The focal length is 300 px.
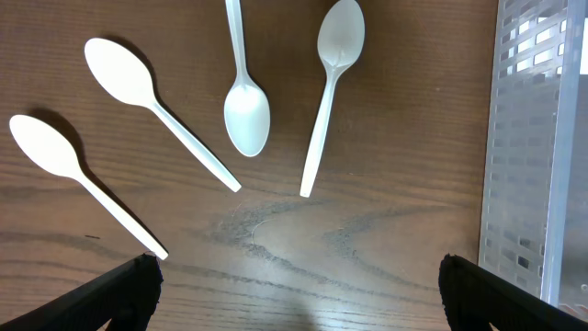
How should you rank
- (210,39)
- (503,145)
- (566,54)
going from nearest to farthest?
(566,54) < (503,145) < (210,39)

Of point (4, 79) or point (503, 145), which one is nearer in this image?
point (503, 145)

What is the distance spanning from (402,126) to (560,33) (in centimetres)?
11.1

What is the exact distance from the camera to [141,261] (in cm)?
8.6

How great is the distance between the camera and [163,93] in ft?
0.83

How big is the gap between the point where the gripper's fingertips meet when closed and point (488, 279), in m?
0.05

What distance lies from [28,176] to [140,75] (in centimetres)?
13.7

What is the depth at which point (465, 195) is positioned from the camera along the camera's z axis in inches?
9.96

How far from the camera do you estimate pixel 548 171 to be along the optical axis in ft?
0.56

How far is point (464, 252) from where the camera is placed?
0.26 metres

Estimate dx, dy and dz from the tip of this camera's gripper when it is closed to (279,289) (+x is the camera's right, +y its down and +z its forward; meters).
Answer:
(-0.014, 0.075, 0.167)

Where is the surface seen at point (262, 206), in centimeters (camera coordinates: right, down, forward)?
(-3.0, 3.5, 25.7)

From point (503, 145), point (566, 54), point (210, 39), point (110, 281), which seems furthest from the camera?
point (210, 39)

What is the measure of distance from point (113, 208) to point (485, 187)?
32.1 centimetres

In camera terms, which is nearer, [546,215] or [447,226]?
[546,215]

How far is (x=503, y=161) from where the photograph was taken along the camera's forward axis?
0.23 m

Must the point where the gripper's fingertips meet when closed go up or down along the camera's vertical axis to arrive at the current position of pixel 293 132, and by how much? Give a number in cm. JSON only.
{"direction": "up", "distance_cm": 6.1}

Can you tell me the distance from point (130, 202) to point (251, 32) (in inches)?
7.08

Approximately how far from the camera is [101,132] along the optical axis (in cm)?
25.7

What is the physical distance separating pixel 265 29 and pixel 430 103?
0.15 m

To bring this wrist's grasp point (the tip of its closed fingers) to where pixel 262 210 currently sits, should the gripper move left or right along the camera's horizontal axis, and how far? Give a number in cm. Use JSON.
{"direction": "left", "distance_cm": 2.9}

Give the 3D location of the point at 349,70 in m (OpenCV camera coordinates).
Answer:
(0.044, -0.080, 0.249)

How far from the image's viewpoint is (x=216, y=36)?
0.819 feet

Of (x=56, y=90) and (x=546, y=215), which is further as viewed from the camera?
(x=56, y=90)

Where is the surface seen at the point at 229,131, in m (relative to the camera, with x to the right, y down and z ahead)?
(-0.056, -0.028, 0.249)

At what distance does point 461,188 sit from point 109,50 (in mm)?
315

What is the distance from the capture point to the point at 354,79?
249 millimetres
